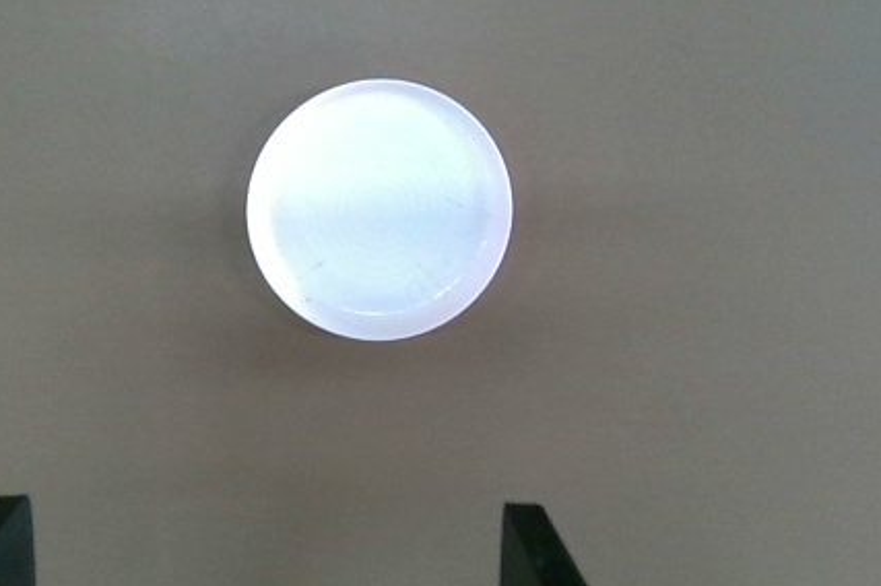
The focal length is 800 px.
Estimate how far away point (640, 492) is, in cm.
61.0
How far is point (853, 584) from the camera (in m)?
0.622
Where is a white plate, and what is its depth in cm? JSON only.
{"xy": [378, 186], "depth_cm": 56.5}
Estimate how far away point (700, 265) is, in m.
0.580
